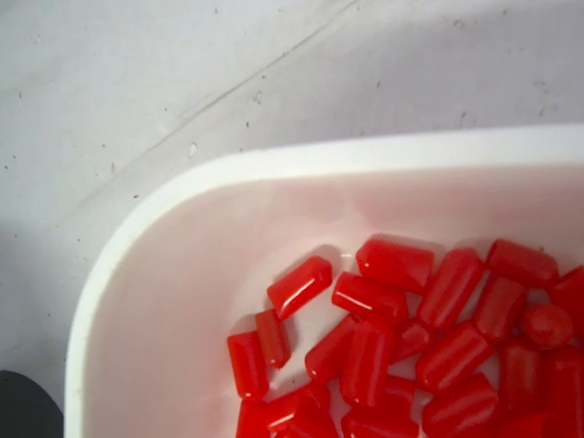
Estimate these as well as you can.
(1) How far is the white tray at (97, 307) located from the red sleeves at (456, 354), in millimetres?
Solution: 97 mm
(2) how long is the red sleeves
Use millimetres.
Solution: 23 mm
